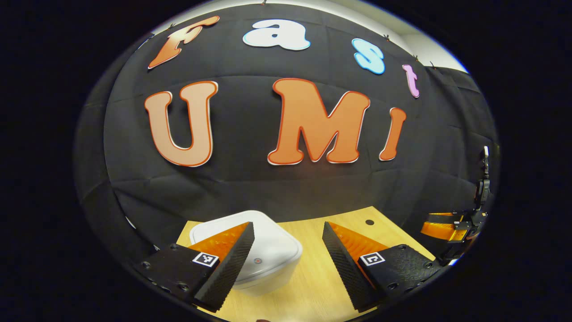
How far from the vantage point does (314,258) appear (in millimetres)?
479

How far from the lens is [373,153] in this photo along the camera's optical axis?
57.3cm

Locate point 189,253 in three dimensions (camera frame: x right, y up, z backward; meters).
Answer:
(-0.065, -0.068, -0.061)

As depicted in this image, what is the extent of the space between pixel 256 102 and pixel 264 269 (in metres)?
0.477

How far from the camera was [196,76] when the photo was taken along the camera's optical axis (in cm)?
30.2

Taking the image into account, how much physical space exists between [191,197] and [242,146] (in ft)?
1.190

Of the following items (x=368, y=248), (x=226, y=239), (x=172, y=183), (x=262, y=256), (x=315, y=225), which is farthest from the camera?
(x=315, y=225)

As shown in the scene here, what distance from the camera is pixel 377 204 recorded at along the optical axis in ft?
2.665

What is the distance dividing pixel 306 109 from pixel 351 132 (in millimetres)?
204

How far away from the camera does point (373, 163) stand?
1.984 ft

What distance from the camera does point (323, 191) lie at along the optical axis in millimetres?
612

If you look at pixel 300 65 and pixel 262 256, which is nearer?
pixel 262 256

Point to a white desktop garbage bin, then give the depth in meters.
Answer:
(268,248), 0.258 meters

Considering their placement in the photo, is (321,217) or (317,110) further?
(321,217)

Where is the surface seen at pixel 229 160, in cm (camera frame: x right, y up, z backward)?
(-18.8, 1.8, -45.3)

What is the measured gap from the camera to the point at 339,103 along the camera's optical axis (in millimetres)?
429

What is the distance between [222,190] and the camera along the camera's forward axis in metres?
0.511

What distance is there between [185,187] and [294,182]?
0.459 meters
